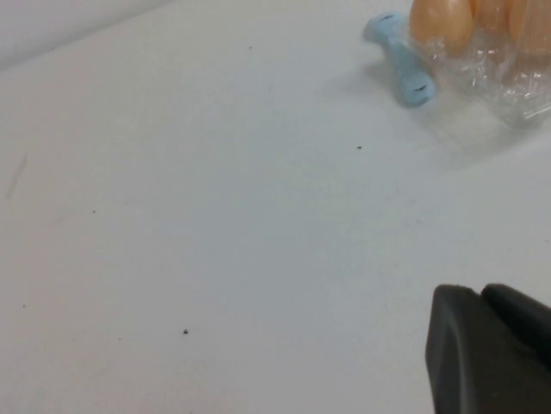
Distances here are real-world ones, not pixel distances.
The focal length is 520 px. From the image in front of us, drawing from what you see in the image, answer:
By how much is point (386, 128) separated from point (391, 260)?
0.128 m

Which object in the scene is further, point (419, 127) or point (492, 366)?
point (419, 127)

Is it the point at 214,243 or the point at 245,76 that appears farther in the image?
the point at 245,76

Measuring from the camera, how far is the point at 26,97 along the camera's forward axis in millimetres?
680

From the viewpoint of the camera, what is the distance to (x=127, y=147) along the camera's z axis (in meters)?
0.500

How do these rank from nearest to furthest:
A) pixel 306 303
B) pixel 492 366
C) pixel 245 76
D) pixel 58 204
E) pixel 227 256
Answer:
pixel 492 366
pixel 306 303
pixel 227 256
pixel 58 204
pixel 245 76

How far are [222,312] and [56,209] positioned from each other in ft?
0.746

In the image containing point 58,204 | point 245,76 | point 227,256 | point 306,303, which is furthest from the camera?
point 245,76

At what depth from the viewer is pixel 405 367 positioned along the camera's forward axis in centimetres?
25.0

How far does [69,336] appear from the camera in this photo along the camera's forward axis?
0.339 metres

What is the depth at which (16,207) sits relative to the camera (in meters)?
0.484

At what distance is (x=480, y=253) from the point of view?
0.929 ft

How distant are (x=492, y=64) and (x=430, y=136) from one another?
6.7 centimetres

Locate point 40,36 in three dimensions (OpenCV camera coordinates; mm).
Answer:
(-346, -256, 769)

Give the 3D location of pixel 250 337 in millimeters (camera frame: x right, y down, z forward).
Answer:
(-15, 70, 291)

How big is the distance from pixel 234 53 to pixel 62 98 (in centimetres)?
22.5

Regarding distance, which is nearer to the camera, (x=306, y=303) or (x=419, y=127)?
(x=306, y=303)

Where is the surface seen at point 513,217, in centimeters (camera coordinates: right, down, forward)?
(13.1, 0.3, 29.3)

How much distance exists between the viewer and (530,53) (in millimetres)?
357

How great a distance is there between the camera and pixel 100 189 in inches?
18.13

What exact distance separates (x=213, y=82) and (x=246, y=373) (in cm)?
34.9

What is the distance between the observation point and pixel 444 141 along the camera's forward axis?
35.8 cm

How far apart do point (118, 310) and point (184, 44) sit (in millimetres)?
405
